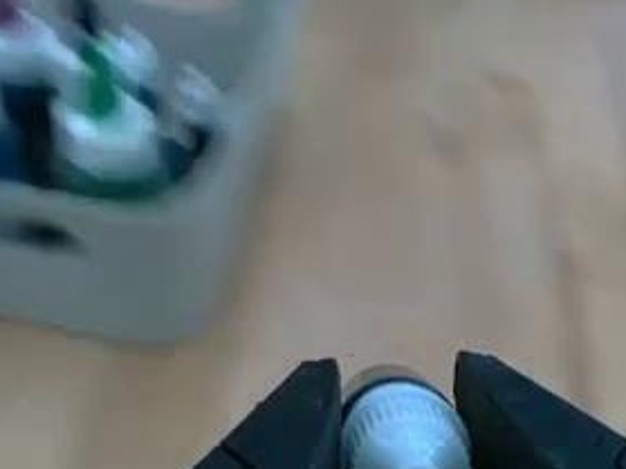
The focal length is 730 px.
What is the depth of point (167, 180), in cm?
25.7
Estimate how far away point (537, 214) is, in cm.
37.8
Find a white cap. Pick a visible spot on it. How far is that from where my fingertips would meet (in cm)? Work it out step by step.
Where the fingertips would meet: at (392, 375), depth ≈ 11.0 cm
White cap: at (404, 434), depth ≈ 8.4 cm
Forward = object depth − fingertip depth = 8.4 − 11.0 = -2.6 cm
Right of the fingertips ≈ -0.1 cm
Down from the fingertips ≈ 0.2 cm
Distance = √(forward² + right² + down²) = √((-2.6)² + (-0.1)² + 0.2²) = 2.6 cm
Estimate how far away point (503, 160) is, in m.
0.410
